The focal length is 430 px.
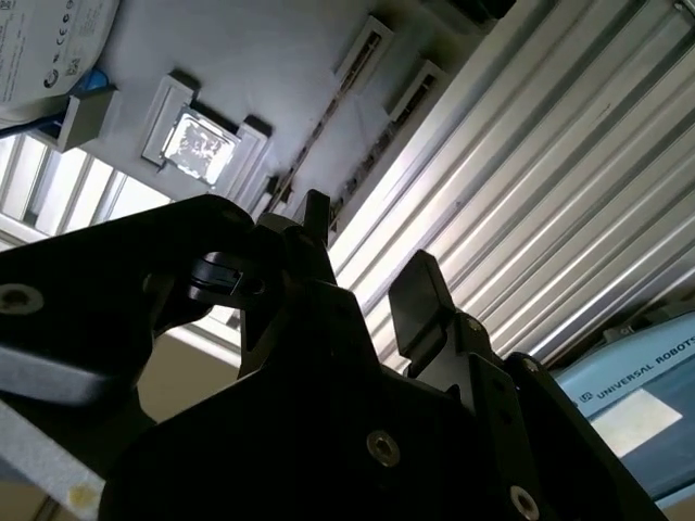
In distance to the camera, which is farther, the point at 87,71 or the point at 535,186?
the point at 535,186

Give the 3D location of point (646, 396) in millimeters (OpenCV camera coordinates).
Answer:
(235, 107, 333)

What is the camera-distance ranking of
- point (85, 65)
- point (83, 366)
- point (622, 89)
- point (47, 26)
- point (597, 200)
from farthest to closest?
point (597, 200) > point (622, 89) > point (85, 65) > point (47, 26) > point (83, 366)

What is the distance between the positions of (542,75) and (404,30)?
0.284 feet

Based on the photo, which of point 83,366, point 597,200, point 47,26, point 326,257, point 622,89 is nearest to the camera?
point 83,366

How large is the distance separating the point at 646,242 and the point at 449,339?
0.884ft

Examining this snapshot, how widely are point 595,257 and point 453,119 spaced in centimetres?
15.2

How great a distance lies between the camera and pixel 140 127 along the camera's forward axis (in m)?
0.26

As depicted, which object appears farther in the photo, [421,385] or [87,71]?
[87,71]

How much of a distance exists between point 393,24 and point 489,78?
0.213 ft

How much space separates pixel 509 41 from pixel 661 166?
135 mm

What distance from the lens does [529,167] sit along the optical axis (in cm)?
27.8

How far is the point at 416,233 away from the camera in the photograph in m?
0.30

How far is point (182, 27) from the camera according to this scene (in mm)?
230

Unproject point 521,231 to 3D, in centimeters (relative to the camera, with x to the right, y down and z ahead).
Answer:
(12.3, -2.0, 30.0)

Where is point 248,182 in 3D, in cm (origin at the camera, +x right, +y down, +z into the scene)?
(-6.2, -4.8, 27.0)

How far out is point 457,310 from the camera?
0.422ft

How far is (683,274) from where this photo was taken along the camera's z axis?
1.045 ft

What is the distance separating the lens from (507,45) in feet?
0.79

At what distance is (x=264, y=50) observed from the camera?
0.775 feet

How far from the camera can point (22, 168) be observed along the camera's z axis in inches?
10.88

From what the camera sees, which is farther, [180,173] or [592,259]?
[592,259]

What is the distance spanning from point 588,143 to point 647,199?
64 mm
